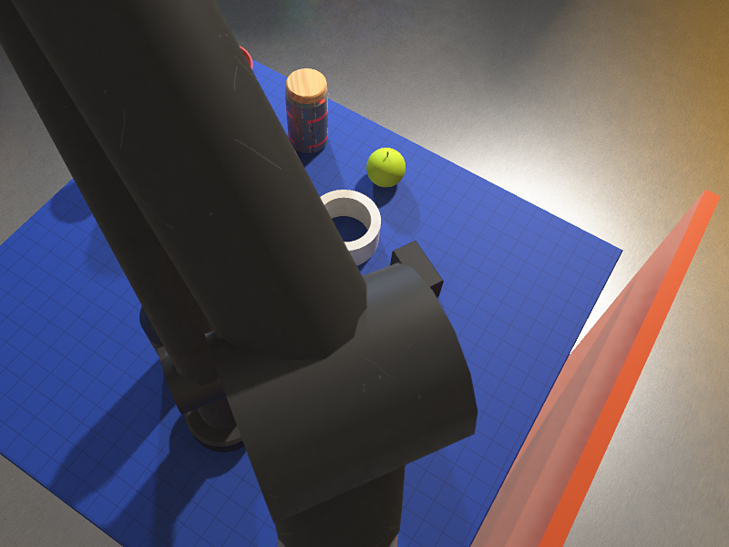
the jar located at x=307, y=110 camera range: 986mm
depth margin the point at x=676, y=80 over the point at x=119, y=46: 2038mm
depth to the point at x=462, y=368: 233mm
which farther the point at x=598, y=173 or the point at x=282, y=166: The point at x=598, y=173
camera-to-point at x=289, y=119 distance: 1024mm
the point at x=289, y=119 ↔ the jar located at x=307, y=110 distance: 49mm
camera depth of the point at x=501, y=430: 875mm
